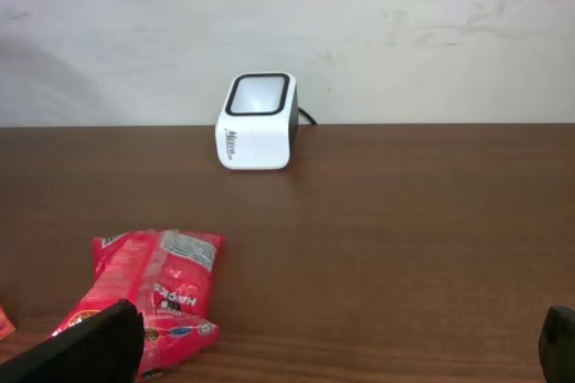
The left-right offset of the barcode at 182,245 with respect to the end effector is 12.9 cm to the left.
Measured along the approach axis, the fingertips are short of the barcode at 182,245 by 20.8 cm.
